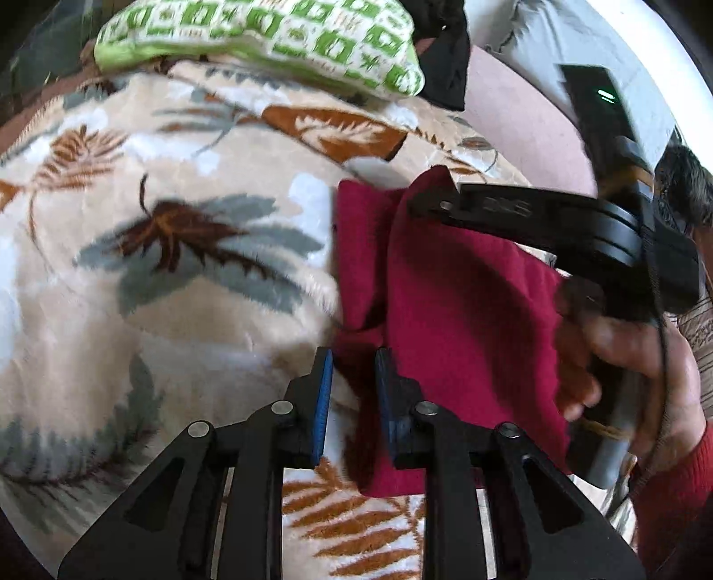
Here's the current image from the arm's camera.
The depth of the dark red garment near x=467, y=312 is 0.168 meters.
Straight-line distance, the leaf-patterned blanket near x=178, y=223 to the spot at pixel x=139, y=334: 0.072 meters.
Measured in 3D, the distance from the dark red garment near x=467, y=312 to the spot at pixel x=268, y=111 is 0.255 meters.
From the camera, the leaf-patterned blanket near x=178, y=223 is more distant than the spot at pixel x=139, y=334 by 0.034 meters.
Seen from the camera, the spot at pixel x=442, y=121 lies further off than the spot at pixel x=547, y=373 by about 0.204 meters.
